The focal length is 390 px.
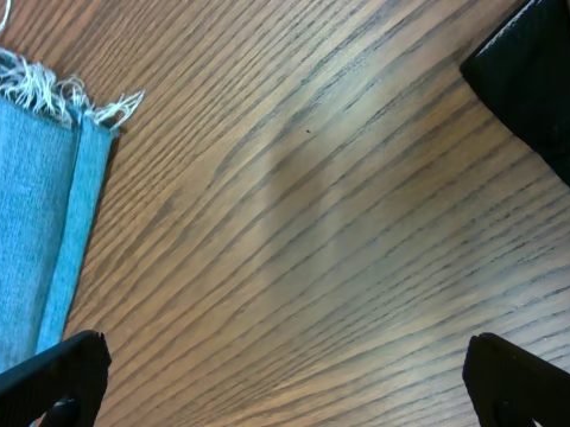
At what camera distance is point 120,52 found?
0.597 ft

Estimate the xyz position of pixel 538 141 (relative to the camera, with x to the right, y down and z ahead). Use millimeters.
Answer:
(94, -27, 141)

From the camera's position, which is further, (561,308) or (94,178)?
(94,178)

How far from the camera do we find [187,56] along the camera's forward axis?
0.571ft

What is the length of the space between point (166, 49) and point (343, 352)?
17.2 cm

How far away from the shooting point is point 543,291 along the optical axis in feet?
0.537

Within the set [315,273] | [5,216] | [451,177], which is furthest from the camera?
[5,216]

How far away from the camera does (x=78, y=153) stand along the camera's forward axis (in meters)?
0.204

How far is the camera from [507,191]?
15.6cm

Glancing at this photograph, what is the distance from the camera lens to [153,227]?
0.207 m

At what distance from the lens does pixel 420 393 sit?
19.5 centimetres

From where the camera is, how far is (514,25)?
0.131 metres

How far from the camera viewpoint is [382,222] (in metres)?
0.173

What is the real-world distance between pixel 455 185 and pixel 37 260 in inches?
9.31

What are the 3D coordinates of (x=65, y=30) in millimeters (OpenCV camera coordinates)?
(-107, -89, 186)

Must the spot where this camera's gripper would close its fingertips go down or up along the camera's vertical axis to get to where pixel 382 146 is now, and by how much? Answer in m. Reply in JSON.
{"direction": "up", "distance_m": 0.063}

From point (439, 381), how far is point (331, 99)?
14.6 centimetres

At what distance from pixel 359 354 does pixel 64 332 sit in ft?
0.628

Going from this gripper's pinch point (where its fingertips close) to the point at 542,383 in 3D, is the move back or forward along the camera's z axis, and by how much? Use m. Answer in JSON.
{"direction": "back", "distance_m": 0.027}

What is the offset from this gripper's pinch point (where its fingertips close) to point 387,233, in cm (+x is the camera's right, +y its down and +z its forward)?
(4.6, -2.6, 7.9)

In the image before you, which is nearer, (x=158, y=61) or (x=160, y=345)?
(x=158, y=61)

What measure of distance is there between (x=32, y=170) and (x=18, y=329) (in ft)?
0.392

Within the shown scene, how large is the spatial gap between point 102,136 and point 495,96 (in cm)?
18.0

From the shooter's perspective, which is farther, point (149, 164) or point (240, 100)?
point (149, 164)

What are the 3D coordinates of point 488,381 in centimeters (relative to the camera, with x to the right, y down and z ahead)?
(4.5, 3.7, 8.5)

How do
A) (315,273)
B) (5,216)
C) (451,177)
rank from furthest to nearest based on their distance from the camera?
(5,216), (315,273), (451,177)

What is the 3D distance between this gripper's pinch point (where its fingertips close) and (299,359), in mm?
122
